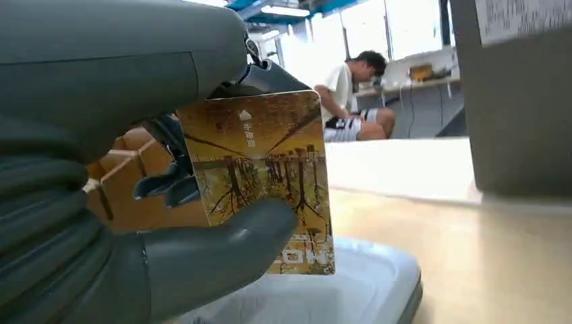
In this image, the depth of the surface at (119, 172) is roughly 18.3 cm.
